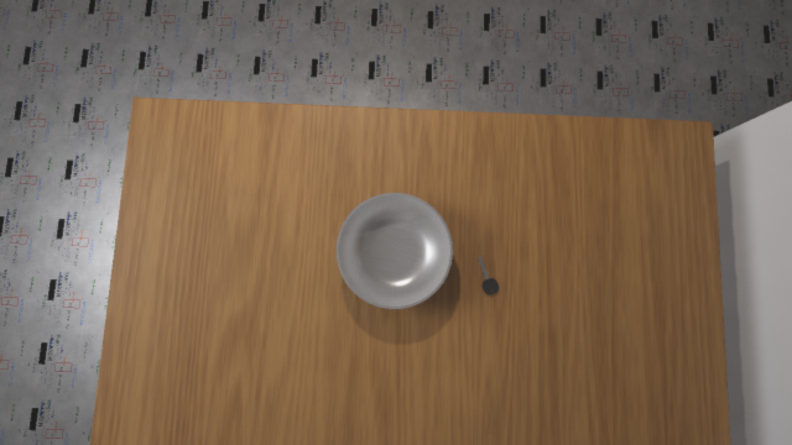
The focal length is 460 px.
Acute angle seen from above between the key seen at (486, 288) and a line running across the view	71 degrees
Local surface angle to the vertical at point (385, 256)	90 degrees
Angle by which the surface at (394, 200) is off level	57 degrees
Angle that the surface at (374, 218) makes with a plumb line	49 degrees
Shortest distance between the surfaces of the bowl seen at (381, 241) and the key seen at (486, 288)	0.05 metres
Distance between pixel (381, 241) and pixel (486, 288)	0.15 metres
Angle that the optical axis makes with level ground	82 degrees
